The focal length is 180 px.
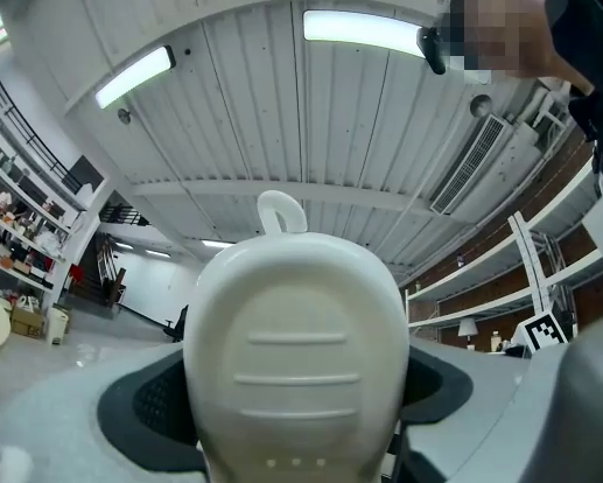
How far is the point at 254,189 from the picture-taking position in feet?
7.162

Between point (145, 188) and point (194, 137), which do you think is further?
point (145, 188)

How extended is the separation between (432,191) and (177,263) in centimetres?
624.1

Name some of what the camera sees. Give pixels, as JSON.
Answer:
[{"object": "soap dish", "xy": [295, 369]}]

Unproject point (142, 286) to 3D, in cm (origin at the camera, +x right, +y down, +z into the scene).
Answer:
(-491.4, 133.9, 413.5)

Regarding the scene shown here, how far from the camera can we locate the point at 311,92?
1.272m

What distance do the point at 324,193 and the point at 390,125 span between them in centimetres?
102.4

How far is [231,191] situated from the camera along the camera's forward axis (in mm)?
2221

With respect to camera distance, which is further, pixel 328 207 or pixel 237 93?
pixel 328 207

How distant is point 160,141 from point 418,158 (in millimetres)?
3084

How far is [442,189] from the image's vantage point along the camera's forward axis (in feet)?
5.357

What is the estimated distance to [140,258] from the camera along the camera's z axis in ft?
14.897

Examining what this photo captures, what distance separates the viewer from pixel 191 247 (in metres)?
4.187

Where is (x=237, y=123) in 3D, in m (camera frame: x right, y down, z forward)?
(-0.644, -1.238, 1.569)

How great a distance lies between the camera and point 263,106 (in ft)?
4.633

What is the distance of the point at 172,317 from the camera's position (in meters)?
3.940

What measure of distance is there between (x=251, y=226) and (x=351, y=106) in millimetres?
2548
